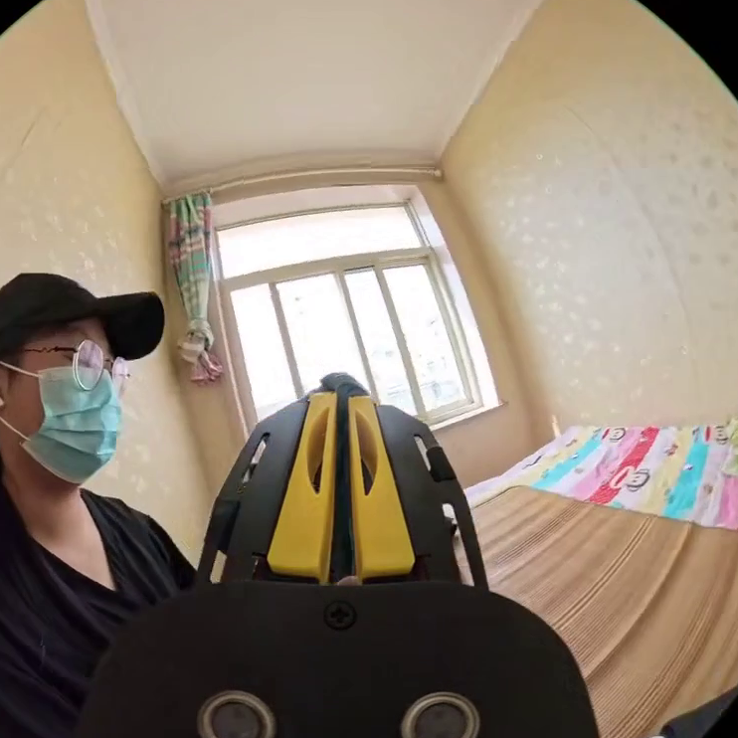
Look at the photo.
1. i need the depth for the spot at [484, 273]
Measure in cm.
Around 224.6cm.
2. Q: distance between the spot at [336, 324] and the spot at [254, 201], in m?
I'd say 1.212m.
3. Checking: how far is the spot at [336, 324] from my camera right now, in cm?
Estimated at 209.8cm.
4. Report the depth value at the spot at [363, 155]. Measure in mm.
Looks like 2044mm.
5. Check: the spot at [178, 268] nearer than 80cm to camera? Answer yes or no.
no
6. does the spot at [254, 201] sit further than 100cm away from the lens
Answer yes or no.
yes
